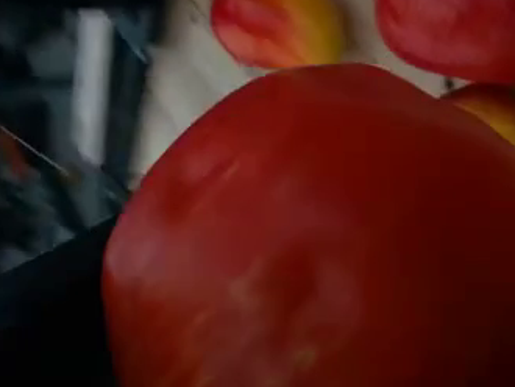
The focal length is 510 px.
Query: What distance lies between the red apple and the tips of the gripper? Report lengths in cm. Format: JSON
Result: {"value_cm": 5.1}
